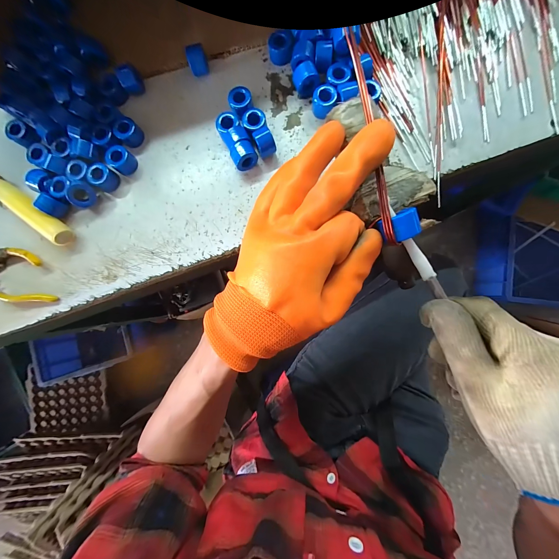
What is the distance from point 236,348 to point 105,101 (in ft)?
1.110

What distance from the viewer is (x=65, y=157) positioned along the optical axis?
11.22 inches

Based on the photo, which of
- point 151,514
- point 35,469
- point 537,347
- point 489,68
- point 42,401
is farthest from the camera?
point 42,401

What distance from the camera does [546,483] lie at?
0.152 m

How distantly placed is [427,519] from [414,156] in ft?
1.582

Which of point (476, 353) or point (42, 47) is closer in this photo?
point (476, 353)

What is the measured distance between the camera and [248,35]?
0.990 feet

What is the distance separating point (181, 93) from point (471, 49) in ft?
1.137

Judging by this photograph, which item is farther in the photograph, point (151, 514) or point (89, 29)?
point (89, 29)

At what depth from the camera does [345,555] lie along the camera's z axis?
20.5 centimetres

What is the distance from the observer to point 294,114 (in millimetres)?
289

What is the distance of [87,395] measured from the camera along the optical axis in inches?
37.23

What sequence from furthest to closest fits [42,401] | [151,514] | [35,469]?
1. [42,401]
2. [35,469]
3. [151,514]

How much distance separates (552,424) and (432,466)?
1.037 feet

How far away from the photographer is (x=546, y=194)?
82.7cm

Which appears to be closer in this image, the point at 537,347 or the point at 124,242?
the point at 537,347

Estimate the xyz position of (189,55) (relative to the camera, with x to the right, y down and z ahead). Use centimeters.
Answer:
(-10.5, -26.1, 28.0)

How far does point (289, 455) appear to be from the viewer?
0.353 m

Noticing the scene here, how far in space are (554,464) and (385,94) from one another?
0.354 metres

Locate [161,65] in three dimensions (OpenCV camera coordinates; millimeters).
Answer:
(-151, -275, 307)

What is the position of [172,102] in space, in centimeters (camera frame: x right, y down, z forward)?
(-13.6, -22.5, 30.5)

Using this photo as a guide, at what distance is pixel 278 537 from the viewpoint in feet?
0.701

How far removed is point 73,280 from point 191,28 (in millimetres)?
355
